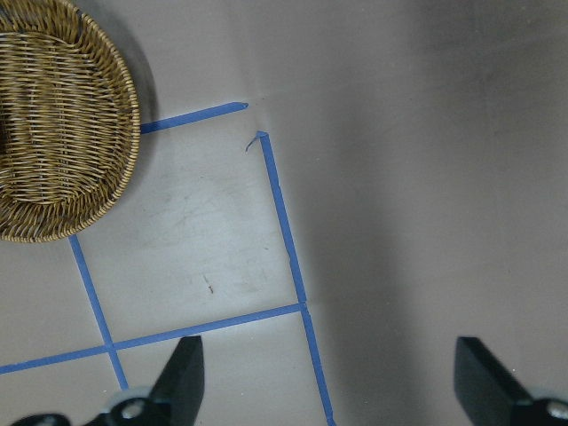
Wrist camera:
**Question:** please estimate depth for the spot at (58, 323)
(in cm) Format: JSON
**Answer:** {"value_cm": 48.6}

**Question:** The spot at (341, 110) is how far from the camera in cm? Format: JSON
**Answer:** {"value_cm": 43.3}

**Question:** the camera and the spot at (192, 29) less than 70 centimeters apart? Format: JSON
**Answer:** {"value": true}

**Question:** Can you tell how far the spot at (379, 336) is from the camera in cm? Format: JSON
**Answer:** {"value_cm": 48.7}

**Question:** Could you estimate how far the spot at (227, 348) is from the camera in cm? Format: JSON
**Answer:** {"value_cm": 49.1}

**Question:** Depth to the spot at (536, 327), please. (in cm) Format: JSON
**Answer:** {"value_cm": 48.5}

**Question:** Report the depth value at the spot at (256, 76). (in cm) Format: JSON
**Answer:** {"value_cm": 42.6}

